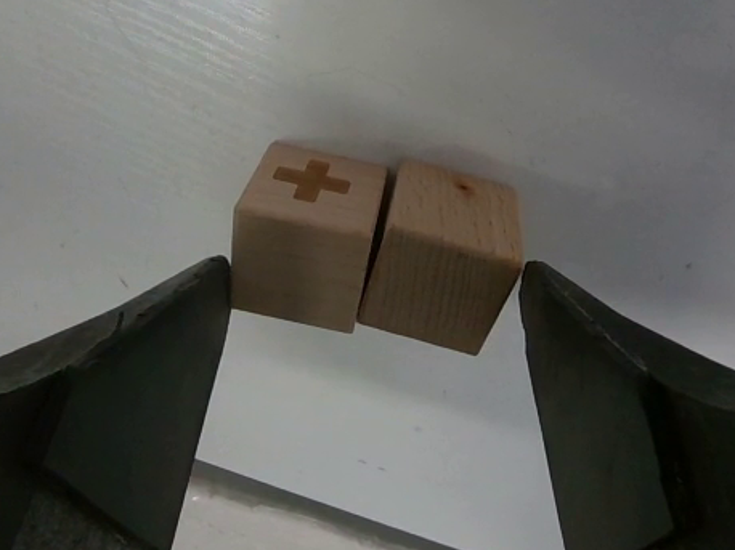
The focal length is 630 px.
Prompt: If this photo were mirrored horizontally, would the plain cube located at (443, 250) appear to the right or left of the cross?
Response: left

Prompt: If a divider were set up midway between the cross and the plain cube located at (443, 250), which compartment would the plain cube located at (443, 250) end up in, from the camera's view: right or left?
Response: right

